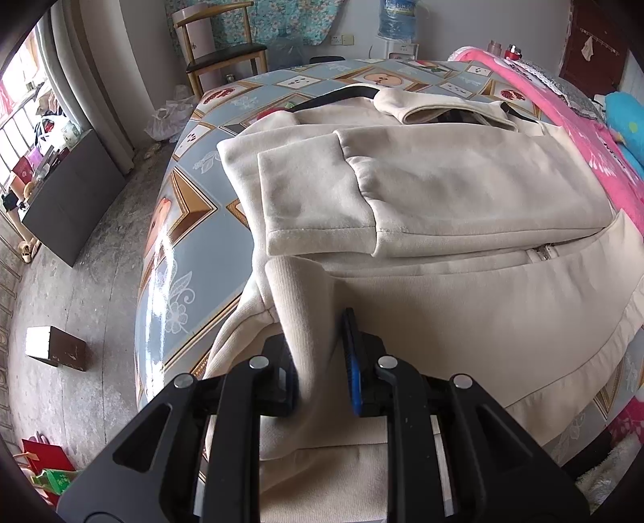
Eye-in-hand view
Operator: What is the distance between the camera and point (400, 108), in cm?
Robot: 21.1 centimeters.
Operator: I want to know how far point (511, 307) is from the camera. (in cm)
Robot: 12.0 centimeters.
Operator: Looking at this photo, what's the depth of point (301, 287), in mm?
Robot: 97 millimeters.
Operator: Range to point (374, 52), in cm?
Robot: 134.8 centimeters.
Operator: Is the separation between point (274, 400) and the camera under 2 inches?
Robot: No.
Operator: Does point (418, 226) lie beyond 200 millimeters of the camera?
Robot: No.
